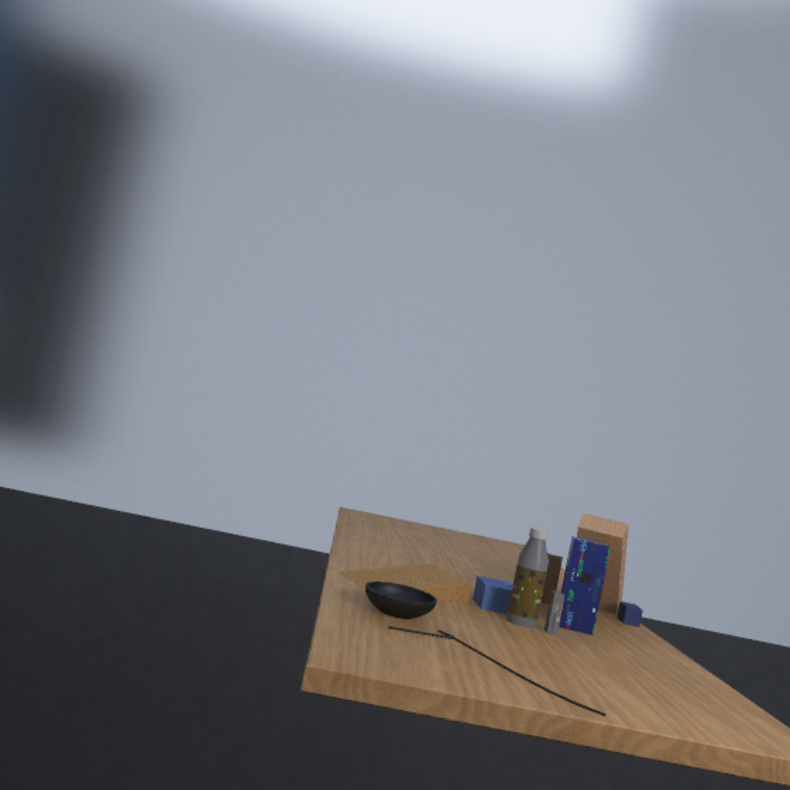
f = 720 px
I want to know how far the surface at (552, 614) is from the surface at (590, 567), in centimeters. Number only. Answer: 11.5
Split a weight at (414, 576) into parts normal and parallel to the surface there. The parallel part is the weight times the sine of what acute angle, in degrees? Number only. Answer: 10
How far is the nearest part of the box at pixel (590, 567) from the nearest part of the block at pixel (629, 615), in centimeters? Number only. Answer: 15.1
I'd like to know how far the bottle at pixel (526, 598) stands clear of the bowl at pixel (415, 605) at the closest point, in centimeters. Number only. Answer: 15.6
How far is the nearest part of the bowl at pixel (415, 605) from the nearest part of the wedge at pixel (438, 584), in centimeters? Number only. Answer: 4.8
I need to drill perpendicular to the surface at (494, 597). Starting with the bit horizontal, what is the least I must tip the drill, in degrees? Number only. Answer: 0
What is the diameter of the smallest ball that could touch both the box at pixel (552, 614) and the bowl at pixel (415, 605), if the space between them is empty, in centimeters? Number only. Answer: 20.1
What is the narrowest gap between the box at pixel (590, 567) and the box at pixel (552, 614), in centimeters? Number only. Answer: 4.8
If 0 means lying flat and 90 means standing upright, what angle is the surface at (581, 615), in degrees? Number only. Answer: 90
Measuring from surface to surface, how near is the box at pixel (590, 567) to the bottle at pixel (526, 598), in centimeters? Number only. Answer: 4.9
